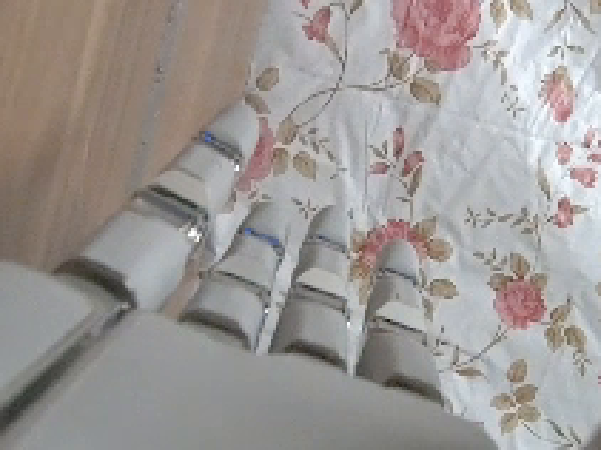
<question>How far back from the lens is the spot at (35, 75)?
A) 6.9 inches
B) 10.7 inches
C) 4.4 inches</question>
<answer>A</answer>
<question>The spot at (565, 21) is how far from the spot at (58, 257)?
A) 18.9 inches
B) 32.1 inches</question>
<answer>A</answer>
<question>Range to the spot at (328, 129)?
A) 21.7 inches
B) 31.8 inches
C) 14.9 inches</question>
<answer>A</answer>
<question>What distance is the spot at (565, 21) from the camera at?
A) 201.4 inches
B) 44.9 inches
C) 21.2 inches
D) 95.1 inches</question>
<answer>C</answer>
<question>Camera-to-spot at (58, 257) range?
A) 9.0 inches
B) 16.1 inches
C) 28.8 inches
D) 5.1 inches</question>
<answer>A</answer>
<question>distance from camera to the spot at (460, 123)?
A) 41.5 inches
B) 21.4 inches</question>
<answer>B</answer>
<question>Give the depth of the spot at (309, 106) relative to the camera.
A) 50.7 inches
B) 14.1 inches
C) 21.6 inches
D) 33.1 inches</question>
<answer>C</answer>
